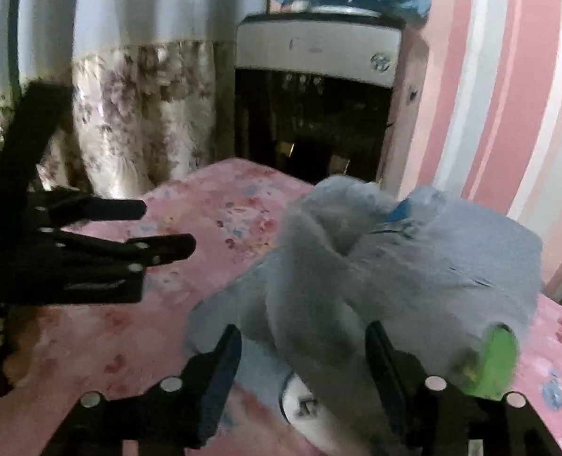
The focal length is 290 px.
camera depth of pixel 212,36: 61.0 centimeters
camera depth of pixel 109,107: 44.5 centimeters
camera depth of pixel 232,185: 45.1 centimeters
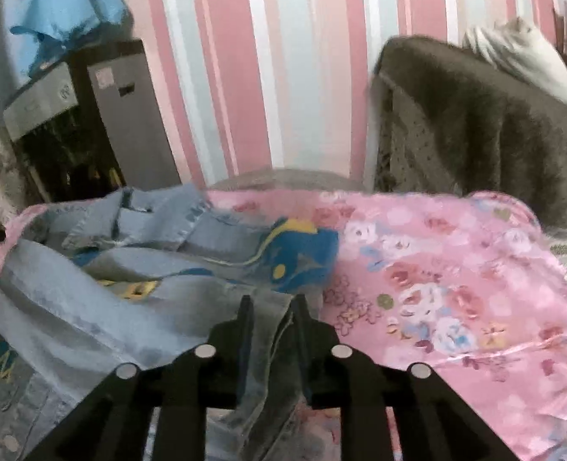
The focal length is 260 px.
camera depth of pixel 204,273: 18.4 centimeters
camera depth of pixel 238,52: 57.2 centimeters
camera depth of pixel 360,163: 76.6 centimeters
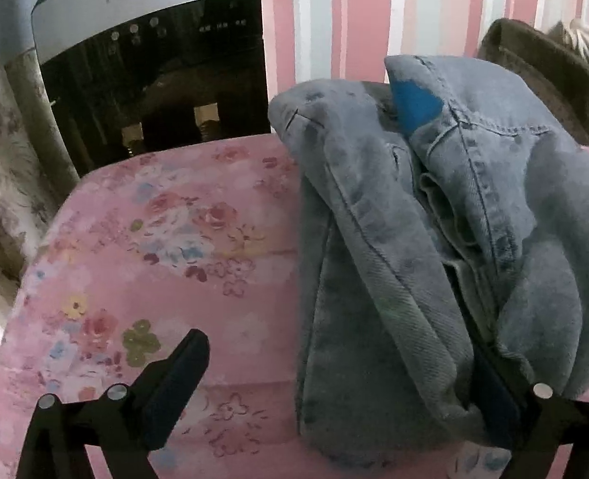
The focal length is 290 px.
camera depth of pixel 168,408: 7.2 centimeters
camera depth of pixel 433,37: 57.8 centimeters
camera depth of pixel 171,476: 9.4 centimeters
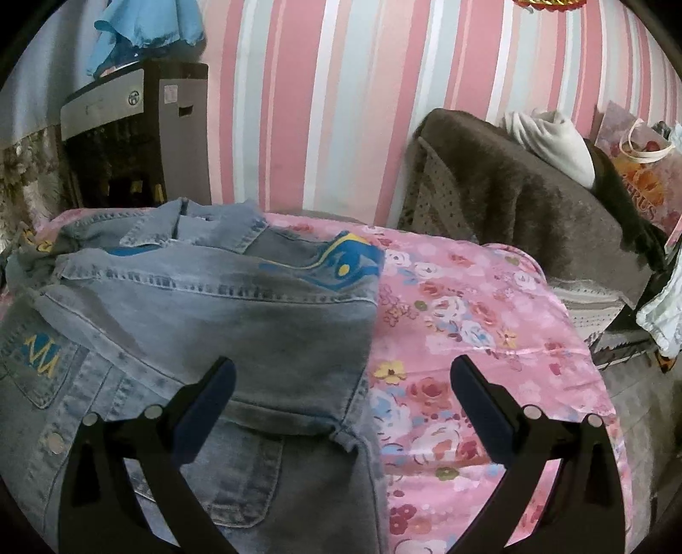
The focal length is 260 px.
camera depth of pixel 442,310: 24.6 centimeters
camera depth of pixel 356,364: 16.9 centimeters
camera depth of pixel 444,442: 14.2 centimeters
